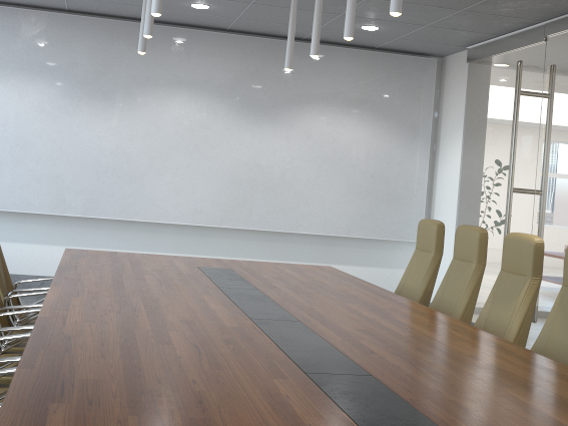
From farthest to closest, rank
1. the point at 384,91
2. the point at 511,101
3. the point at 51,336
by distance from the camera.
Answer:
1. the point at 384,91
2. the point at 511,101
3. the point at 51,336

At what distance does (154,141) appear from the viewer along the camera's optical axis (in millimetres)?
11105

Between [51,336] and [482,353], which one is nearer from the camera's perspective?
[51,336]

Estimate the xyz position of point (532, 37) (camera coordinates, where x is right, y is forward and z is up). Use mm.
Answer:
(2658, 9374, 1874)

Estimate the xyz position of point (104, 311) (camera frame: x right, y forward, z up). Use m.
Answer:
(-0.87, 4.37, -0.47)

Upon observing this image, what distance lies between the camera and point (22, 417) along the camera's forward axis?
2.45 m

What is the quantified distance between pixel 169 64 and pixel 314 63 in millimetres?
1869

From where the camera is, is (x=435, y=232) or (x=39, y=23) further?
(x=39, y=23)

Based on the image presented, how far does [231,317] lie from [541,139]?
5.56 meters

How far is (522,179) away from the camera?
9447mm

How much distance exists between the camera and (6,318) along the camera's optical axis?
19.8 feet

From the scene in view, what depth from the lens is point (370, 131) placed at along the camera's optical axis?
38.3ft

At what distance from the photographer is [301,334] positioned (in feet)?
13.7

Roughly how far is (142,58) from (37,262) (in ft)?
9.31

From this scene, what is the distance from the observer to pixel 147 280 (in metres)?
5.77

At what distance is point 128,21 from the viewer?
1097cm

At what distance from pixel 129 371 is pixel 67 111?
824 cm

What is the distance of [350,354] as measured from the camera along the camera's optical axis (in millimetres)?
3790

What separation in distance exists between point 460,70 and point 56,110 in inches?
202

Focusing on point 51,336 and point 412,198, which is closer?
point 51,336

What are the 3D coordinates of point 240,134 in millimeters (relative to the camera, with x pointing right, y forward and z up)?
(-551, 11326, 1001)

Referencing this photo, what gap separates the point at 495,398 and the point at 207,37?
867cm

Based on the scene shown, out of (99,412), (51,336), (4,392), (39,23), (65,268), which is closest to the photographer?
(99,412)
